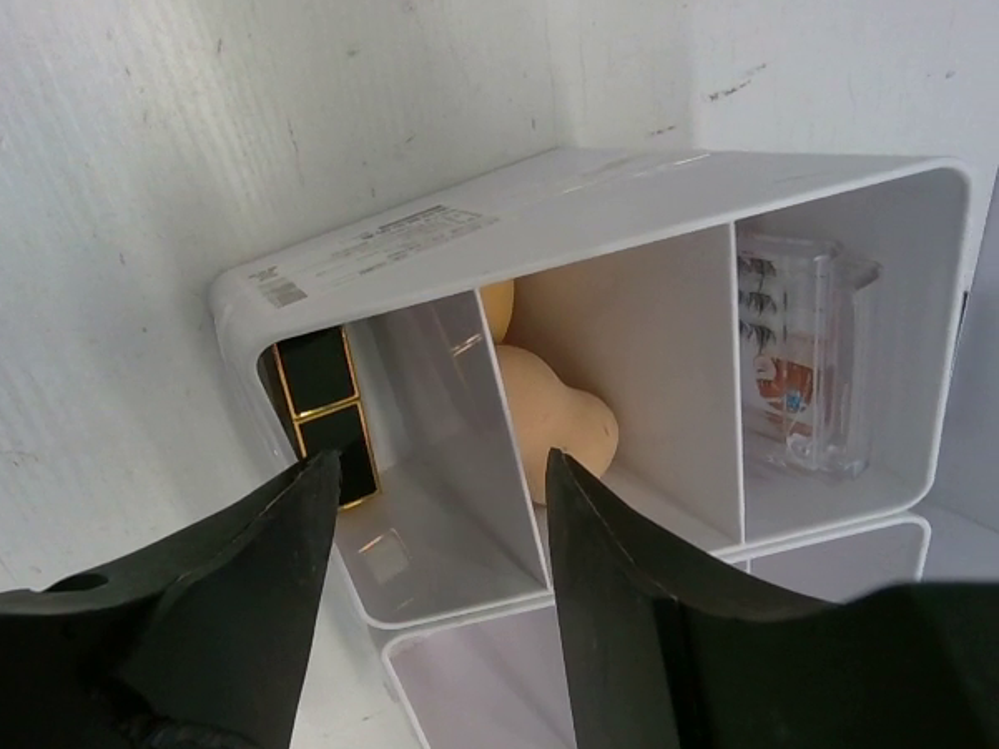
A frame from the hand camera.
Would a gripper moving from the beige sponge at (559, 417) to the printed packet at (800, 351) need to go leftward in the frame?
no
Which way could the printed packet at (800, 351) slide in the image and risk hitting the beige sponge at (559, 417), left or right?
left
